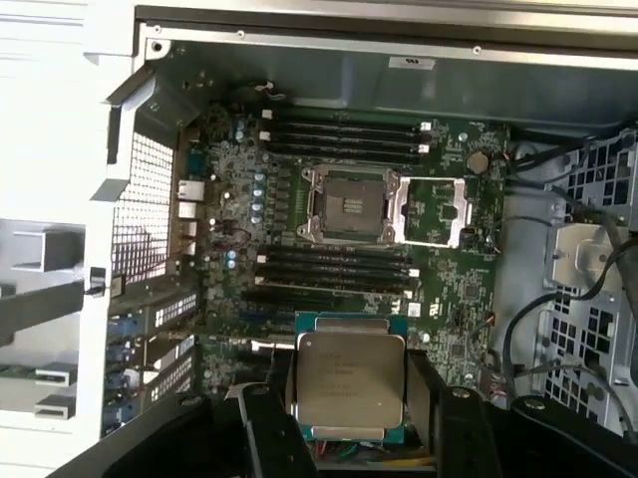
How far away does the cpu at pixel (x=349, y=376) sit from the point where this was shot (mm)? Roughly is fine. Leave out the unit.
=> 157
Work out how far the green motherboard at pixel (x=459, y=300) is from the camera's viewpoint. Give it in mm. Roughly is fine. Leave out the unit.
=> 382
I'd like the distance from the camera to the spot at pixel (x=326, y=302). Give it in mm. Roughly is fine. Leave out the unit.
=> 383
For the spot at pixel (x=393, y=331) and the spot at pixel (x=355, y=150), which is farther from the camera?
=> spot at pixel (x=355, y=150)
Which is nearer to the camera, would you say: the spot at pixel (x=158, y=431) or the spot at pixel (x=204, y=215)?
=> spot at pixel (x=158, y=431)
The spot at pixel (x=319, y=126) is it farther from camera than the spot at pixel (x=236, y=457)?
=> Yep
